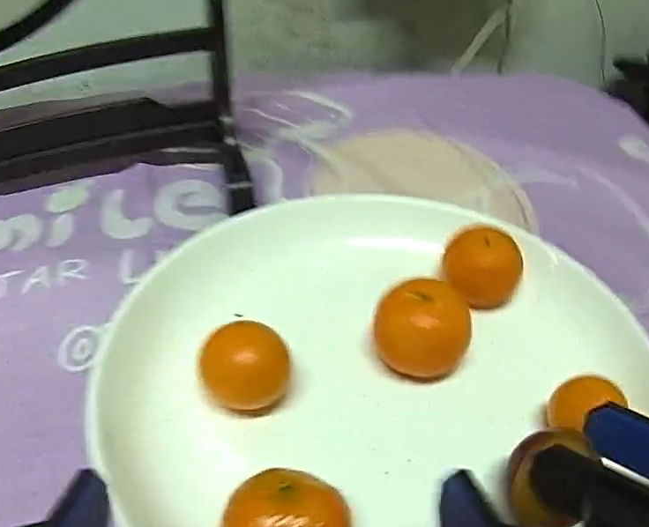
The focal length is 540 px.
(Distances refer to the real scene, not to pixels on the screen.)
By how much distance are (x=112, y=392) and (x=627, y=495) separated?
17.9 cm

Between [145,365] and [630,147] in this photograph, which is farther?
[630,147]

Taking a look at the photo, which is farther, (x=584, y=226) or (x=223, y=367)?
(x=584, y=226)

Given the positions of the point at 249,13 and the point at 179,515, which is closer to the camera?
the point at 179,515

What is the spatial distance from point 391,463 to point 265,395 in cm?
5.7

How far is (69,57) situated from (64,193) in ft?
0.319

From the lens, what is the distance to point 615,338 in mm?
238

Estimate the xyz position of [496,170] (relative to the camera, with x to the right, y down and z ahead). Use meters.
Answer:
(0.124, -0.069, 0.377)

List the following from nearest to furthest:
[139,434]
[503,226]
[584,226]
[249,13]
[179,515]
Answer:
[179,515], [139,434], [503,226], [584,226], [249,13]

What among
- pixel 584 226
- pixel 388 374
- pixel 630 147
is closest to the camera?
pixel 388 374

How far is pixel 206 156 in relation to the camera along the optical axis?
389mm

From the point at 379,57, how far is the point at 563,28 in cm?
43.9

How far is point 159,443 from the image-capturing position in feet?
0.637

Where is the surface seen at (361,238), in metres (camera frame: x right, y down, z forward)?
(0.021, -0.014, 0.298)

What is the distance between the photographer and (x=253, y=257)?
0.914ft

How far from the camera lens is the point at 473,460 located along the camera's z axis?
20.5 cm

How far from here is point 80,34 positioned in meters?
0.826

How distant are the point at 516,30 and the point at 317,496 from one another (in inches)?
43.72

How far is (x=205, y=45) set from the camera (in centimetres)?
32.7

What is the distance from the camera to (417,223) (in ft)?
0.988

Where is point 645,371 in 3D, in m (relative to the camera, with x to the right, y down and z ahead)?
(0.149, 0.044, 0.216)

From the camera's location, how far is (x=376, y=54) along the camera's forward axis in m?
0.995

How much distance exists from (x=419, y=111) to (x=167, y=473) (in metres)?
0.361
